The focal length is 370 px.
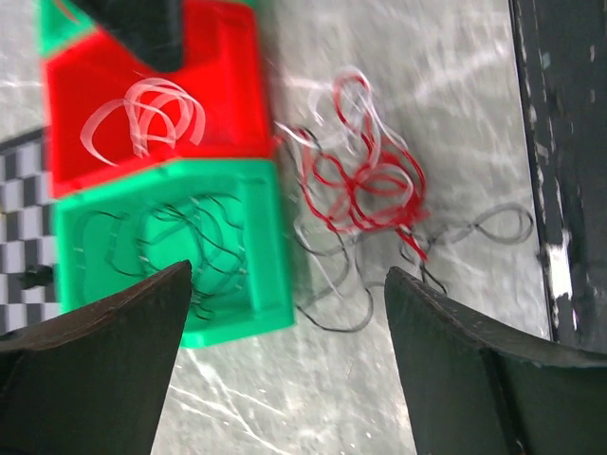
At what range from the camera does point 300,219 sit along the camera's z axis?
28.9 cm

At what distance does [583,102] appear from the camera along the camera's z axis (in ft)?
0.694

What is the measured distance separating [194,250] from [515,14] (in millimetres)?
291

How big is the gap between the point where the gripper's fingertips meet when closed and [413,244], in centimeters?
13.0

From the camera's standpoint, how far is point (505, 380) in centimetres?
6.1

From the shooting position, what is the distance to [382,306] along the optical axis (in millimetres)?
261

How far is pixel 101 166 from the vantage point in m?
0.329

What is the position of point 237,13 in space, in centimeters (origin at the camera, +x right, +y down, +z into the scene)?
(-4.8, -16.0, 27.2)

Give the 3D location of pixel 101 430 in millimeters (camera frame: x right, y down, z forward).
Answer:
(-46, 46, 84)

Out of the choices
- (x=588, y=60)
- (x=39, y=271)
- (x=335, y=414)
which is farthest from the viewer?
(x=39, y=271)

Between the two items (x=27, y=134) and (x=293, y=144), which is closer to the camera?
(x=293, y=144)

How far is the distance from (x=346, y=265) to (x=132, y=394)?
0.191 metres

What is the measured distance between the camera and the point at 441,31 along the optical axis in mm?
247

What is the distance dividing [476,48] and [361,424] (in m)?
0.268

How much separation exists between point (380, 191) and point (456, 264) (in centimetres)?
7.1

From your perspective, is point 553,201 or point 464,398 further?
point 553,201

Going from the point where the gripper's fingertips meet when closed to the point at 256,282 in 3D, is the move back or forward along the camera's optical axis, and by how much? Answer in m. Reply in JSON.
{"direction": "forward", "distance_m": 0.104}

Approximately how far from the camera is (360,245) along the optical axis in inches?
10.55

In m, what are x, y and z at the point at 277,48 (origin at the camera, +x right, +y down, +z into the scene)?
(-0.020, -0.148, 0.301)

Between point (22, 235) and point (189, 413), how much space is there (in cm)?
28.1

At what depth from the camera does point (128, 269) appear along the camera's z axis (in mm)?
340

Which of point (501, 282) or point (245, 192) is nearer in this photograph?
point (501, 282)

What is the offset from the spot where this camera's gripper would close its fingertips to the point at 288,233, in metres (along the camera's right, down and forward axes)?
(-0.005, -0.015, 0.144)

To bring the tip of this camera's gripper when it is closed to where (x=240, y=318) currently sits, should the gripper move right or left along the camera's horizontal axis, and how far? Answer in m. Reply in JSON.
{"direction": "left", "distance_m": 0.037}

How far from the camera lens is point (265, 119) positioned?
0.894 feet

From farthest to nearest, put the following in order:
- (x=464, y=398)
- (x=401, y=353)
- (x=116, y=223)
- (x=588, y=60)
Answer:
(x=116, y=223) > (x=588, y=60) > (x=401, y=353) > (x=464, y=398)

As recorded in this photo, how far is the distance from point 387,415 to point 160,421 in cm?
22.0
